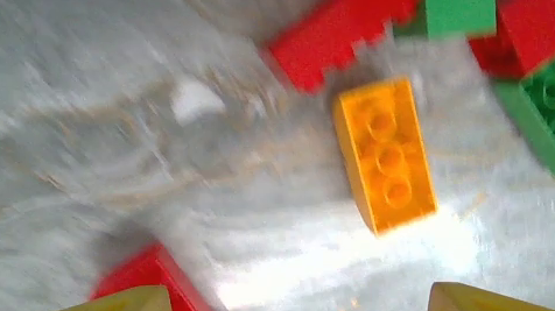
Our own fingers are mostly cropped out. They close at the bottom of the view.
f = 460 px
<question>Which way should I jog the tool to line it up with the orange brick, left or right? Reply in plain English.</question>
<answer>To reach the orange brick, the hand has to go right.</answer>
<question>How far ahead of the fingertips is the orange brick, measured along the gripper's pointing direction? (Unit: m) No need to be exact. Reply in plain English.</question>
<answer>The approach-axis offset between the TCP and the orange brick is 0.11 metres.</answer>
